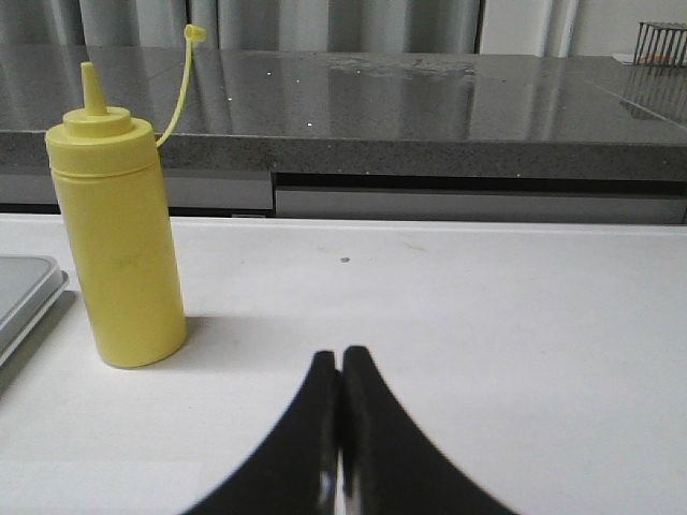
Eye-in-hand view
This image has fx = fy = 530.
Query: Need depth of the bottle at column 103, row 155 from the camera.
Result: 30.5 centimetres
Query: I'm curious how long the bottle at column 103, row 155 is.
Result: 19.8 centimetres
